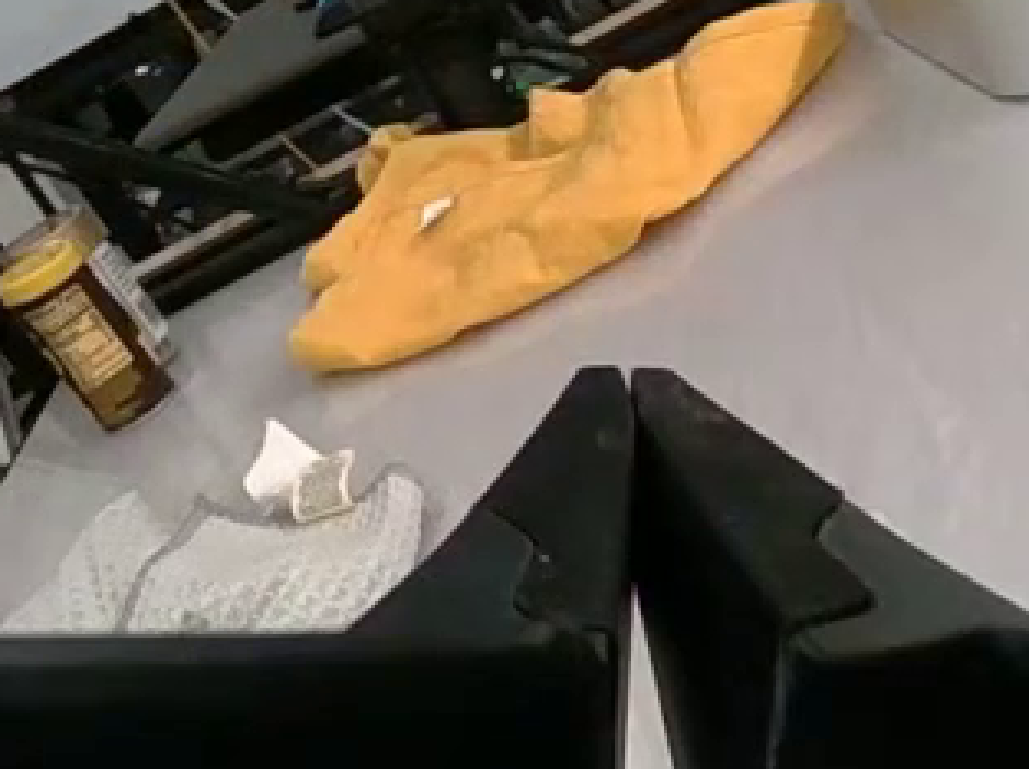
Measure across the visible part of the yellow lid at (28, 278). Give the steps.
True span ≈ 4.9 cm
Opposite edges: (2, 296), (76, 247)
Span in the image = √((76 - 2)² + (296 - 247)²) = 89 px
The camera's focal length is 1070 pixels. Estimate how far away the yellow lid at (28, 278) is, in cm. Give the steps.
Distance = focal length × true span / span in the image = 1070 × 4.9 / 89 = 58.9 cm
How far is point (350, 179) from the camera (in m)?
0.819
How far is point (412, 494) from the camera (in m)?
0.398
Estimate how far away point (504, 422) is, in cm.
44.9
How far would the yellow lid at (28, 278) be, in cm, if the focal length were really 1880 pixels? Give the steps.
Distance = focal length × true span / span in the image = 1880 × 4.9 / 89 = 103.5 cm
